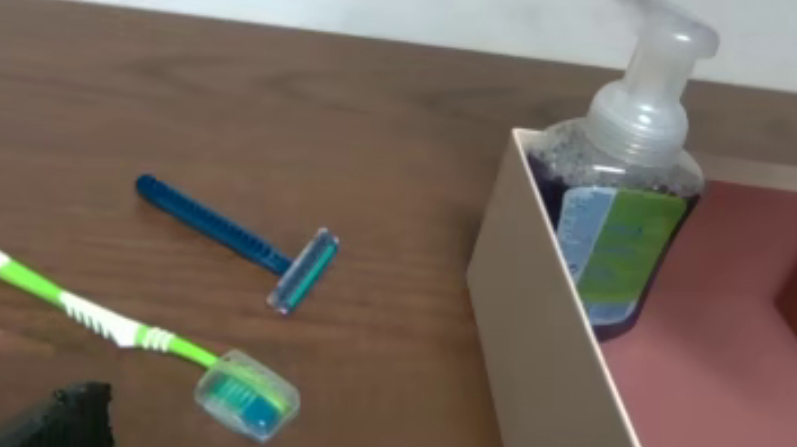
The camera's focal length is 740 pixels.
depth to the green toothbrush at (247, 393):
29 centimeters
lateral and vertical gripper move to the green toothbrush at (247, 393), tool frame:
8 centimeters to the left / 14 centimeters down
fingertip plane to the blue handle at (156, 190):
26 centimeters
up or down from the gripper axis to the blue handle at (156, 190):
down
